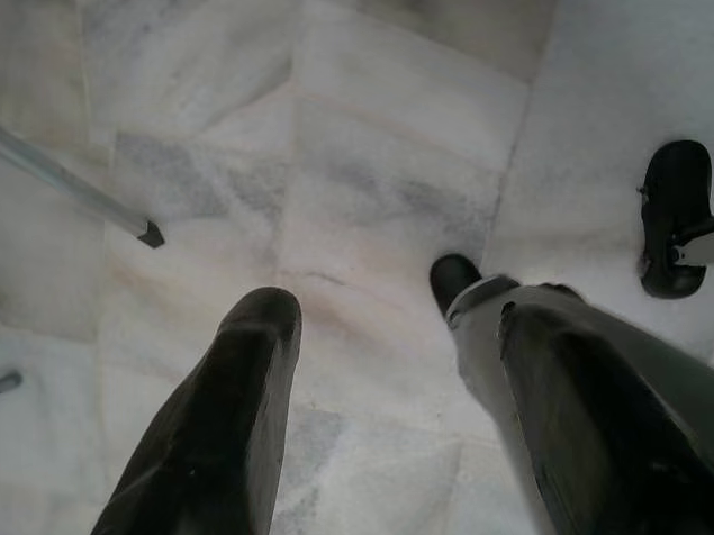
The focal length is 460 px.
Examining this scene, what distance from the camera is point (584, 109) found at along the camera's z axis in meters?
0.582

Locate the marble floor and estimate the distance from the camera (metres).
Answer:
[368, 166], 0.620 metres

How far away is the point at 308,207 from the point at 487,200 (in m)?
0.242

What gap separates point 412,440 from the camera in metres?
0.676

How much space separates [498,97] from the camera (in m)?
0.589

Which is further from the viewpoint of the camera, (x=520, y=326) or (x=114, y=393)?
(x=114, y=393)

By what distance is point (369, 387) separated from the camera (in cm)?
66.8

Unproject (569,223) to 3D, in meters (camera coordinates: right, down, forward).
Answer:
(0.283, -0.059, 0.605)

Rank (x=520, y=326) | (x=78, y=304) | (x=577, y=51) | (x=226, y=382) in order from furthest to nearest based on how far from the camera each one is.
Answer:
(x=78, y=304) → (x=577, y=51) → (x=520, y=326) → (x=226, y=382)

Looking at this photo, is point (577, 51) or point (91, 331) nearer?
point (577, 51)

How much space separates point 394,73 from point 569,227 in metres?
0.308

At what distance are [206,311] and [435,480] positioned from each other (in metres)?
0.423

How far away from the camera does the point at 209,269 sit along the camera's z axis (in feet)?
2.189

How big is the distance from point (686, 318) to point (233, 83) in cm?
68.8

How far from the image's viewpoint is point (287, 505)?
2.343ft

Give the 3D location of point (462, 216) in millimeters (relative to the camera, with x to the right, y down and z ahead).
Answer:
(143, -69, 616)

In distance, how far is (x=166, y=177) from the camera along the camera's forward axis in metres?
0.653

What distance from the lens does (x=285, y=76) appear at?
614mm
